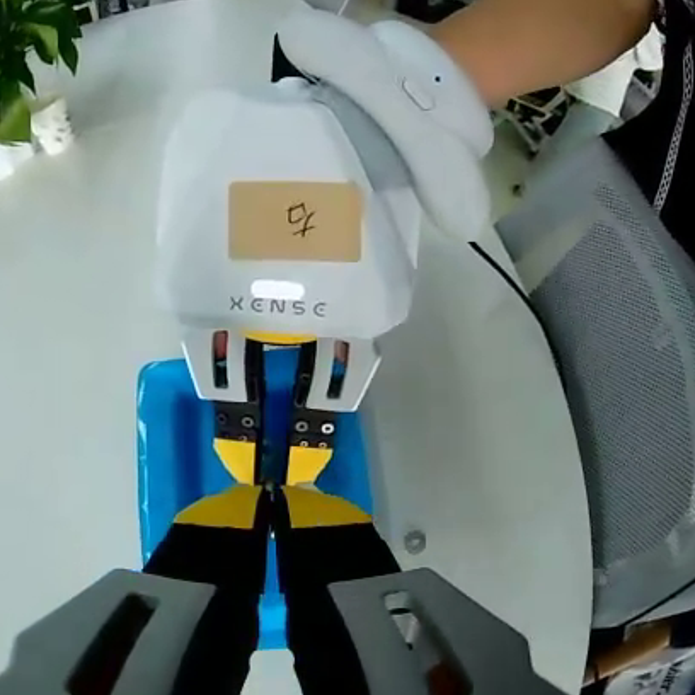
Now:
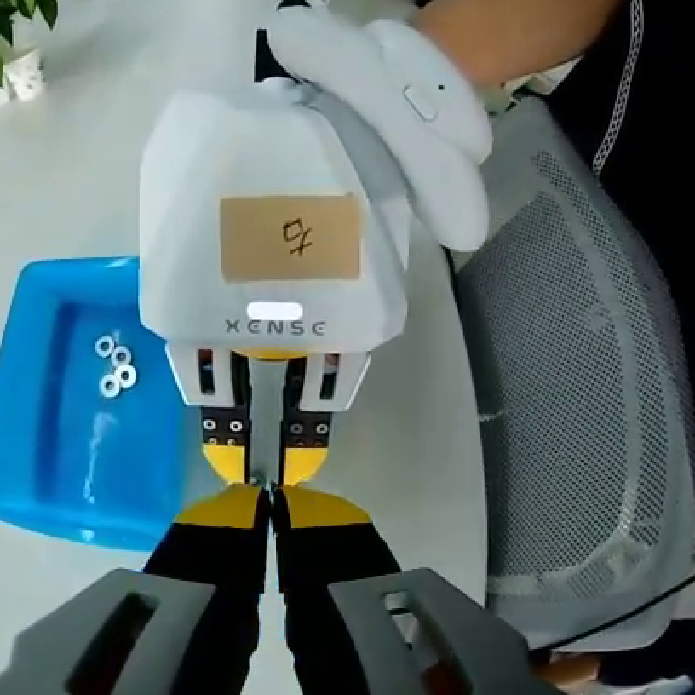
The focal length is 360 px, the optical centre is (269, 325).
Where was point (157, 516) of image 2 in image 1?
hidden
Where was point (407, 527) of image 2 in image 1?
[533, 544]
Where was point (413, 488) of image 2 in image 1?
[534, 510]
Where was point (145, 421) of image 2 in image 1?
hidden
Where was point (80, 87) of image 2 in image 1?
[116, 137]
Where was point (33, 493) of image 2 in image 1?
hidden
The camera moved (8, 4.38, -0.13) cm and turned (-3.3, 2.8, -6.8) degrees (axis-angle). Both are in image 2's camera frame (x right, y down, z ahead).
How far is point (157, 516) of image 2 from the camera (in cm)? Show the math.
Match in image 1: hidden, so can't triangulate
Estimated depth: about 19.3 cm
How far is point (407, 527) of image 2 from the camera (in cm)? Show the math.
Match in image 1: (533, 544)
Lens distortion: too large to triangulate
Estimated depth: about 20.1 cm
